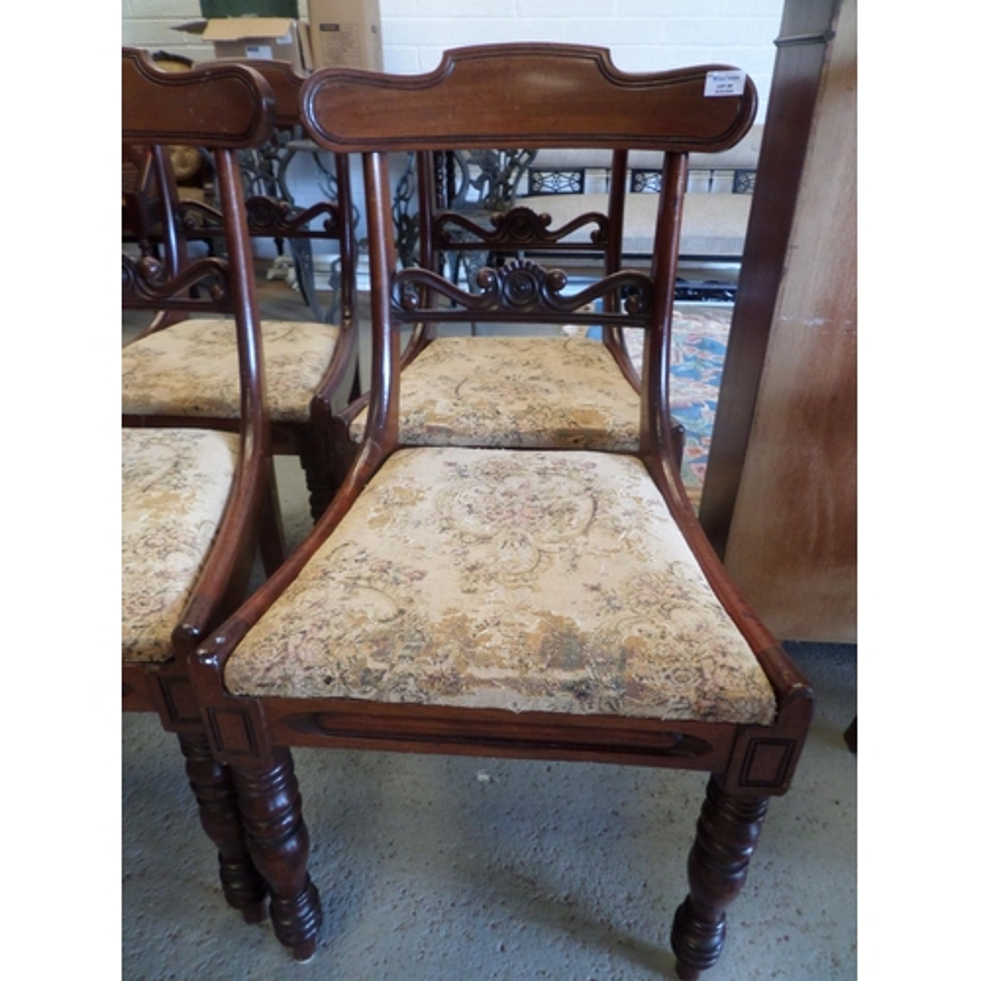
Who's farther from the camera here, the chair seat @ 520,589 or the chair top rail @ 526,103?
the chair top rail
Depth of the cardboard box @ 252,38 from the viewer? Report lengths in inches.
about 87.3 in
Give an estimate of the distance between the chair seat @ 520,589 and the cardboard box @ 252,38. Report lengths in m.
about 2.003 m
